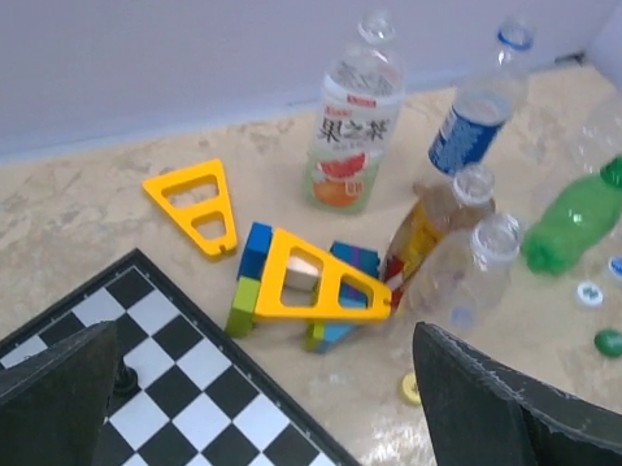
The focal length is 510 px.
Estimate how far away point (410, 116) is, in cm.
70.3
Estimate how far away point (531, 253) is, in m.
0.564
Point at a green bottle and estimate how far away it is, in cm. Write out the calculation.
Pixel: (584, 213)
Edges: (561, 192), (605, 235)
Size in the image = sqrt((605 - 561)**2 + (235 - 192)**2) = 62 px
Physical size ~ 5.9 cm
Depth = focal length * physical size / size in the image = 510 * 5.9 / 62 = 48.5 cm
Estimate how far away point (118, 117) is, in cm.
62.1
